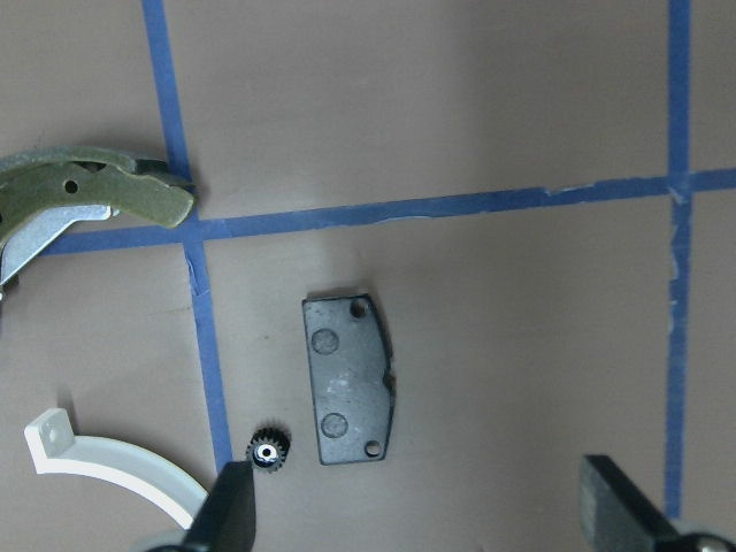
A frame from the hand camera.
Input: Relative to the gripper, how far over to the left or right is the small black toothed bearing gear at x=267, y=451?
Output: 6.8 centimetres to the left.
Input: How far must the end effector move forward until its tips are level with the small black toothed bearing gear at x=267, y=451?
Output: Approx. 11.6 centimetres.
